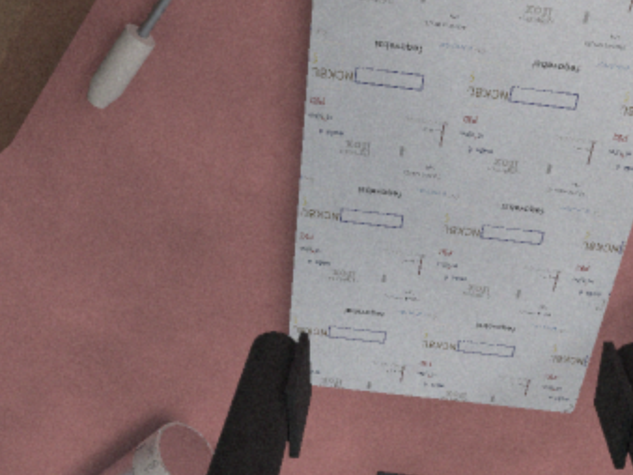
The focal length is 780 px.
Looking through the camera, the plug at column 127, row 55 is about 258 mm away.
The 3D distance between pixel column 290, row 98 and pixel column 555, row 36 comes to 89 mm.
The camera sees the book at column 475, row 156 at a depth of 262 mm.
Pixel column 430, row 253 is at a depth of 281 mm.
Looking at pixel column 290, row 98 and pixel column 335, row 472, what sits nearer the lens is pixel column 290, row 98.
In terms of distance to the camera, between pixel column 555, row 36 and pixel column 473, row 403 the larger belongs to pixel column 473, row 403.
